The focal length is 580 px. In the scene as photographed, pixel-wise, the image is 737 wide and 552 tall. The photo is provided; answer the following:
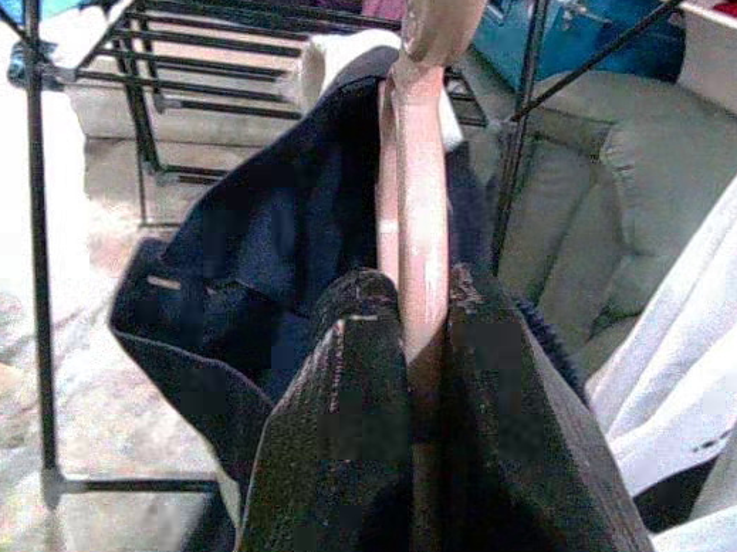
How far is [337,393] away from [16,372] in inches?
39.01

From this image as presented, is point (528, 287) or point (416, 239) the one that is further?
point (528, 287)

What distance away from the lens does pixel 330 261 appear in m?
0.183

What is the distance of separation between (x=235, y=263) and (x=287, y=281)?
0.058 ft

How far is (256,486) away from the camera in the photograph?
6.3 cm

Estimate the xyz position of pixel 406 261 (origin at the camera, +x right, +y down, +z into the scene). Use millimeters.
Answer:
(5, -2, 80)

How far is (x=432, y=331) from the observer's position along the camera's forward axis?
77mm

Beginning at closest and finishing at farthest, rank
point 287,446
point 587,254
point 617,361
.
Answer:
point 287,446, point 617,361, point 587,254

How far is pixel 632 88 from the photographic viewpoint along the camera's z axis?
795 millimetres

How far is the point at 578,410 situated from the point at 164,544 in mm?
815

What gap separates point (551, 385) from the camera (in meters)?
0.066

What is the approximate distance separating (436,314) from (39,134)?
67.1cm

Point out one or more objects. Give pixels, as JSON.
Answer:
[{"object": "pink hanger", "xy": [422, 220]}]

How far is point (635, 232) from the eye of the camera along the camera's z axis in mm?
655

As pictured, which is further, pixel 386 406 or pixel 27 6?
pixel 27 6

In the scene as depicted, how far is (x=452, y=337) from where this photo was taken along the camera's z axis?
74mm

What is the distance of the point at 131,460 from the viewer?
0.825 metres

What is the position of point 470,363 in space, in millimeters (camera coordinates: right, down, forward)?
(12, 10, 68)
